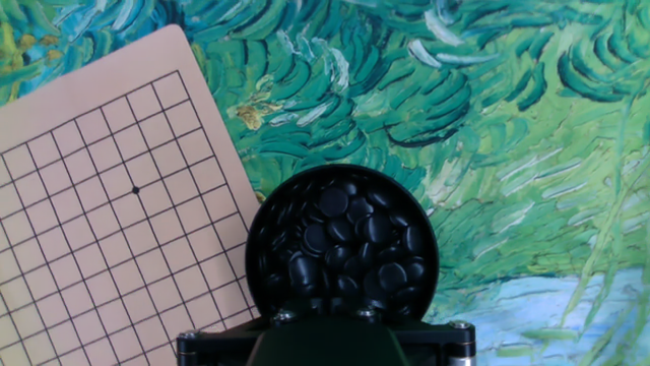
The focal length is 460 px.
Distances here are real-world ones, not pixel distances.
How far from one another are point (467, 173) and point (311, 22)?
0.535 feet

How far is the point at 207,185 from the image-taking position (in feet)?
1.168

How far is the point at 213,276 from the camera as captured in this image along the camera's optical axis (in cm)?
35.7

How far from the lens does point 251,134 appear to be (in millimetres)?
353

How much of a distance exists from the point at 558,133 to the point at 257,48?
9.12 inches

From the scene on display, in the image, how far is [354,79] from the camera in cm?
34.7

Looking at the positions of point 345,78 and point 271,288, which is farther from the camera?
point 345,78

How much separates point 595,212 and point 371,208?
16.6cm

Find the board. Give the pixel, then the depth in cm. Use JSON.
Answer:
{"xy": [91, 203], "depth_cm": 36.3}

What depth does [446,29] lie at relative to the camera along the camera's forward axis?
34.1 cm

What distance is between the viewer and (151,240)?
1.180 ft

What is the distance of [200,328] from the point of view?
35.8 cm

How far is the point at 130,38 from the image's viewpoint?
0.358 m

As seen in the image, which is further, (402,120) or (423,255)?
(402,120)

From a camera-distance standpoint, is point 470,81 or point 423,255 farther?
point 470,81

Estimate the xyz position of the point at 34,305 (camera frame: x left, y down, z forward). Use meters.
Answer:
(0.236, 0.093, 0.367)

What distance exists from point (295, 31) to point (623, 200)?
0.271 m

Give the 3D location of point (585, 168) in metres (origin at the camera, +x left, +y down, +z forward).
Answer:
(-0.186, -0.015, 0.334)
